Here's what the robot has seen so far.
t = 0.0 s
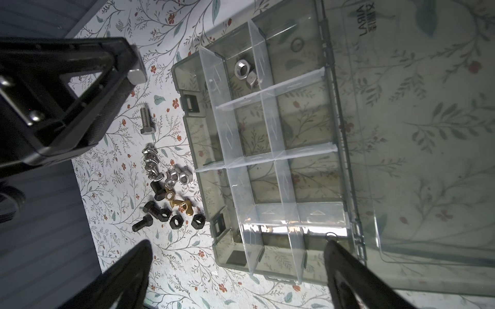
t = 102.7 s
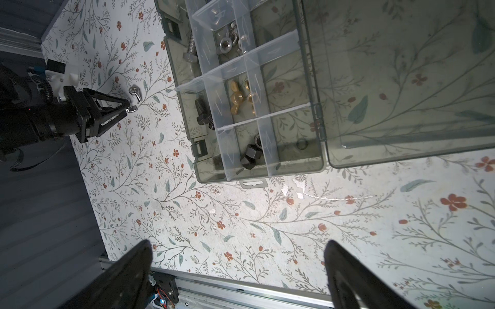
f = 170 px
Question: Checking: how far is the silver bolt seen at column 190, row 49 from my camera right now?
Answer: 29.0 centimetres

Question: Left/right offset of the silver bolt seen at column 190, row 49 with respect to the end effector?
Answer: left 7.7 centimetres

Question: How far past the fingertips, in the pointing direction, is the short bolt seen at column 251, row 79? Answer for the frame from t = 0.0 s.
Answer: 17.9 centimetres

